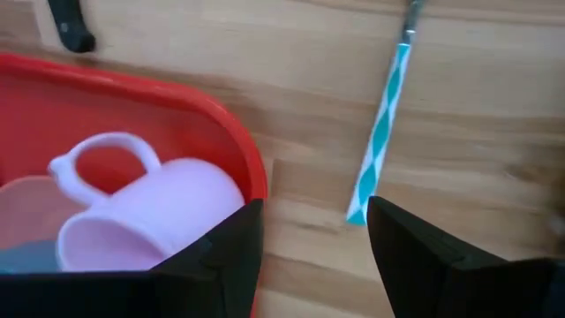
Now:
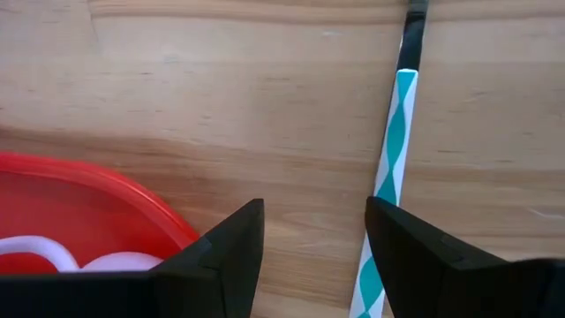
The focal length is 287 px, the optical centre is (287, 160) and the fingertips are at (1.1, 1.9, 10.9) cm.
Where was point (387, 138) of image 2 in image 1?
[387, 89]
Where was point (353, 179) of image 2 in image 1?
[360, 115]
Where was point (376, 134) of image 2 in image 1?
[378, 85]
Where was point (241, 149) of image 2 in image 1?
[286, 89]
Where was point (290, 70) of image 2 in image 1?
[327, 37]
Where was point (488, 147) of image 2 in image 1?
[448, 99]
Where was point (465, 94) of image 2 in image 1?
[437, 63]
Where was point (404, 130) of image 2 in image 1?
[398, 84]
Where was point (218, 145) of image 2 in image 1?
[271, 85]
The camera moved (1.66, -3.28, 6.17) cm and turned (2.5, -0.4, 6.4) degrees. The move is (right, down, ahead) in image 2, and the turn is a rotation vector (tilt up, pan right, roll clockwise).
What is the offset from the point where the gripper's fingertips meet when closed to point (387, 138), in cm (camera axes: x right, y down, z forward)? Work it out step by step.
Same point in image 1: (387, 89)
Lens distortion: small
Corrected for the turn = (387, 89) rotated by (-2.5, 0.4, -6.4) degrees = (380, 91)
Parallax in y = 91 - 138 = -47 px
Pixels from centre = 91 - 160 = -69 px
Depth = (focal length * move down - pixels from centre * move ahead) / parallax = (287 * (-3.28) - (-69) * 6.17) / (-47) = (-941.36 - (-425.73)) / (-47) = -515.63 / (-47) = 11.0 cm
Right of the camera = (x - centre x) * depth / focal length = (387 - 287) * 11.0 / 287 = 3.8 cm
Down from the camera = (y - centre y) * depth / focal length = (138 - 160) * 11.0 / 287 = -0.8 cm
Offset = (right, down, depth) - fingertips = (3.8, -0.8, 11.0) - (1.1, 1.9, 10.9) = (2.7, -2.7, 0.1) cm
Would closing now pinch that exact spot? no
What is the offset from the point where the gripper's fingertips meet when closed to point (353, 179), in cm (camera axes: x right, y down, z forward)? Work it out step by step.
Same point in image 1: (360, 115)
Lens distortion: small
Corrected for the turn = (360, 115) rotated by (-2.5, 0.4, -6.4) degrees = (357, 120)
Parallax in y = 120 - 179 = -59 px
Pixels from centre = 120 - 160 = -40 px
Depth = (focal length * move down - pixels from centre * move ahead) / parallax = (287 * (-3.28) - (-40) * 6.17) / (-59) = (-941.36 - (-246.8)) / (-59) = -694.56 / (-59) = 11.8 cm
Right of the camera = (x - centre x) * depth / focal length = (353 - 287) * 11.8 / 287 = 2.7 cm
Down from the camera = (y - centre y) * depth / focal length = (179 - 160) * 11.8 / 287 = 0.8 cm
Offset = (right, down, depth) - fingertips = (2.7, 0.8, 11.8) - (1.1, 1.9, 10.9) = (1.6, -1.1, 0.9) cm
Would closing now pinch that exact spot? maybe
